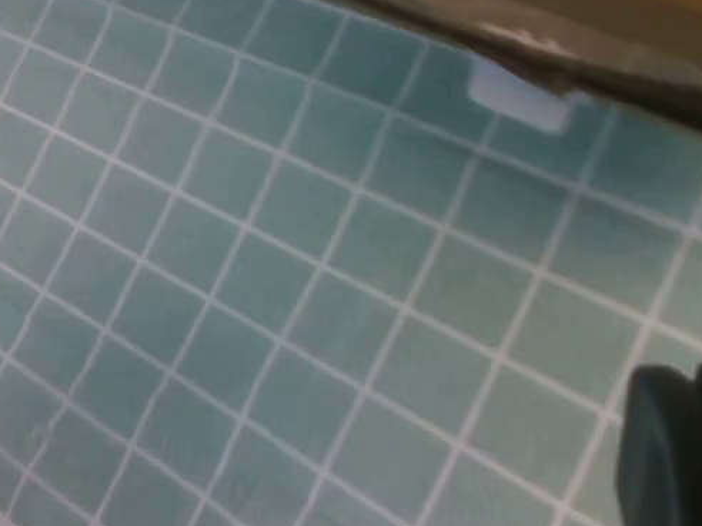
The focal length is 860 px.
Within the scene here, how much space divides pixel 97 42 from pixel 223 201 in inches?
5.48

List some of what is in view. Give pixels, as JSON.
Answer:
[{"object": "window", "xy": [550, 22]}]

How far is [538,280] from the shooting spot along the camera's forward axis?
0.373m

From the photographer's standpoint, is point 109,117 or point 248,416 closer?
point 248,416

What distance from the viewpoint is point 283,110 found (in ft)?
1.456

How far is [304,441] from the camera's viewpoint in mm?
391

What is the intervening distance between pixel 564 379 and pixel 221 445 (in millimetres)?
161

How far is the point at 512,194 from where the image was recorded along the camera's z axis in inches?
15.24

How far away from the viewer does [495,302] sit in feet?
1.237

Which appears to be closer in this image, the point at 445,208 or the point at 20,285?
the point at 445,208

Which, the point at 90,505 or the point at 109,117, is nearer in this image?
the point at 90,505

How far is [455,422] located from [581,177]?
0.120 metres

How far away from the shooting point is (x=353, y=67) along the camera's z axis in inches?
17.12

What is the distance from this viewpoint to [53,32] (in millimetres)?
517

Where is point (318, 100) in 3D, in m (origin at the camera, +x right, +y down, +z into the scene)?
(-0.016, -0.083, 0.437)

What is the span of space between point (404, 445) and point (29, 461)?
0.200 metres

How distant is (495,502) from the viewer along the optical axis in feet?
1.161

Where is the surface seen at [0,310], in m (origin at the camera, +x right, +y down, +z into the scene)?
(-0.192, 0.026, 0.476)
